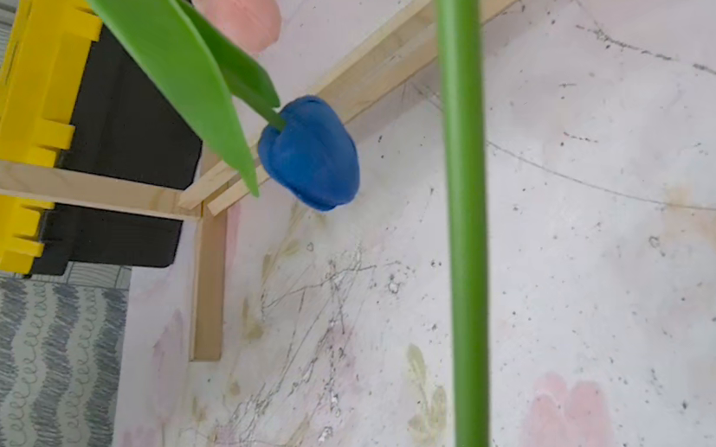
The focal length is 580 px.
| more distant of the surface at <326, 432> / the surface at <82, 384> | The surface at <82, 384>. |
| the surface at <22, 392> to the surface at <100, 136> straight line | 33.5 cm. |
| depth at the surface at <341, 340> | 41.3 cm. |
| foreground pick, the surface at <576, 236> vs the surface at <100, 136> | The surface at <576, 236>. |
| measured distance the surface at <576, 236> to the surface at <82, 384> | 72.0 cm. |
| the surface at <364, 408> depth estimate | 38.1 cm. |
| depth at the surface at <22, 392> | 77.9 cm. |
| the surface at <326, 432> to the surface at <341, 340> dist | 5.7 cm. |
